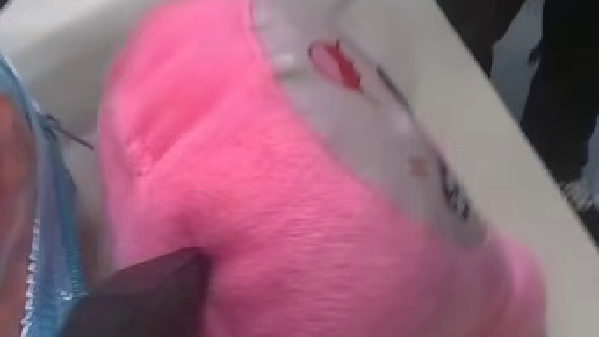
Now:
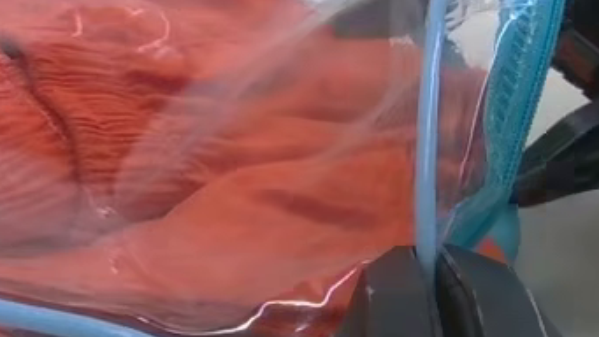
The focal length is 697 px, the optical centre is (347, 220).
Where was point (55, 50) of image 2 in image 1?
out of view
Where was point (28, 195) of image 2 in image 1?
out of view
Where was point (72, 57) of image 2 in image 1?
out of view
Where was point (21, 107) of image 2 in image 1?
out of view
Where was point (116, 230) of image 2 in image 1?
out of view
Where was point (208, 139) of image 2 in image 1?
out of view
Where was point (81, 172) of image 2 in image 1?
out of view
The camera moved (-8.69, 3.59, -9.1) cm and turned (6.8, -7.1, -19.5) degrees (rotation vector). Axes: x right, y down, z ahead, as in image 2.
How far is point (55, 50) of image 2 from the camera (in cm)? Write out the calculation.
Same point in image 1: out of view, so can't triangulate
Depth ≈ 16.7 cm
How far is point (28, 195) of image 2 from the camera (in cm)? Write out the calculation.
Same point in image 1: out of view, so can't triangulate
Depth ≈ 14.2 cm
